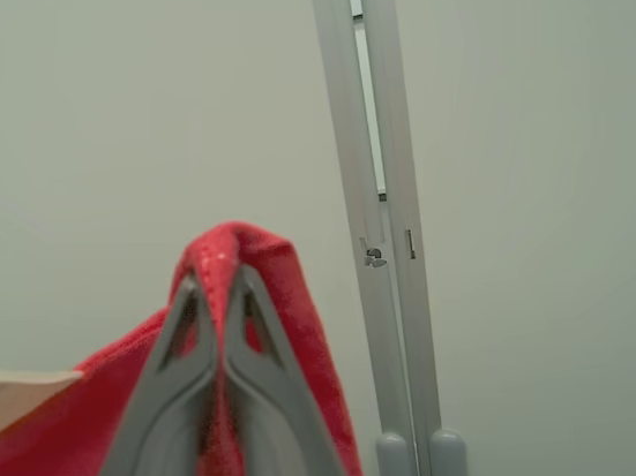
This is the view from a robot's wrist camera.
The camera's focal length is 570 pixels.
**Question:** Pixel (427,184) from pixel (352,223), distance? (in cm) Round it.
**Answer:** 9 centimeters

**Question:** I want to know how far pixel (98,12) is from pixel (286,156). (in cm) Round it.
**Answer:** 29 centimeters

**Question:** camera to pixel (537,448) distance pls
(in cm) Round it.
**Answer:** 73 centimeters

